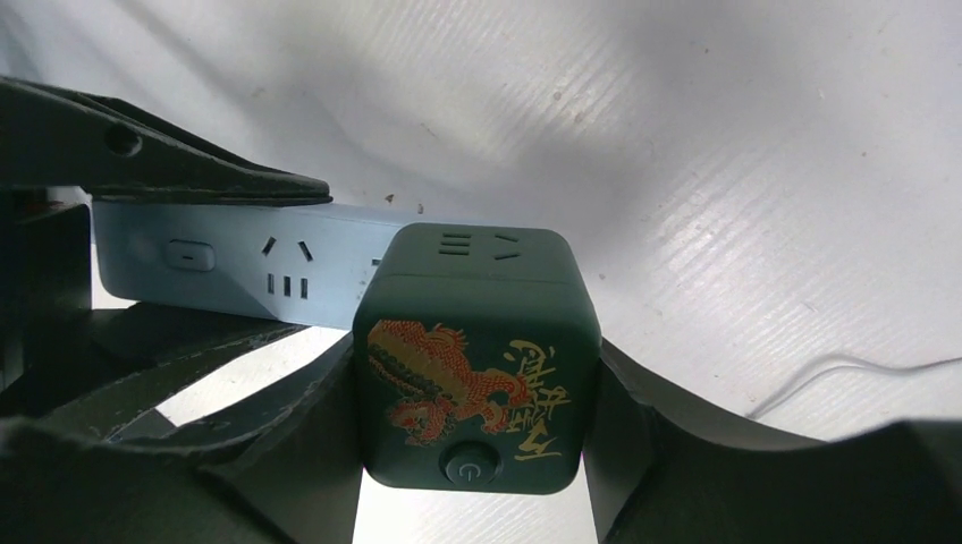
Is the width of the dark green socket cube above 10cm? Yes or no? No.
